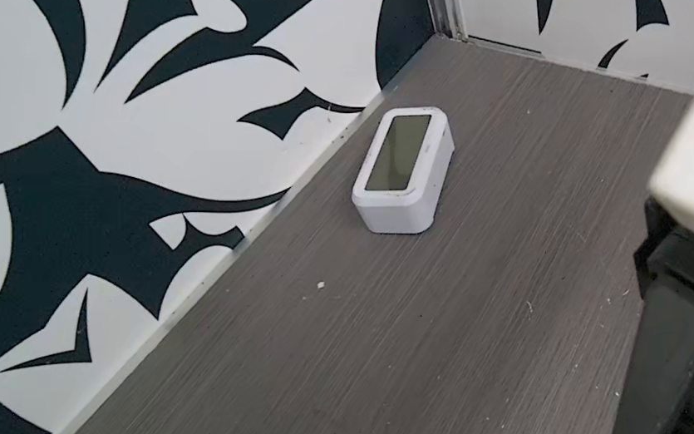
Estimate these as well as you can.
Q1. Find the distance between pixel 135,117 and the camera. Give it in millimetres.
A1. 595 mm

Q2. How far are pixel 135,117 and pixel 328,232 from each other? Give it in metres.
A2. 0.192 m

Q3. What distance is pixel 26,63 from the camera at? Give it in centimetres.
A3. 52.9 cm

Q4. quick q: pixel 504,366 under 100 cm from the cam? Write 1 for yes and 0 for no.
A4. 1

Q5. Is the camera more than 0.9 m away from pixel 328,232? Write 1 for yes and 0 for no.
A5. 0

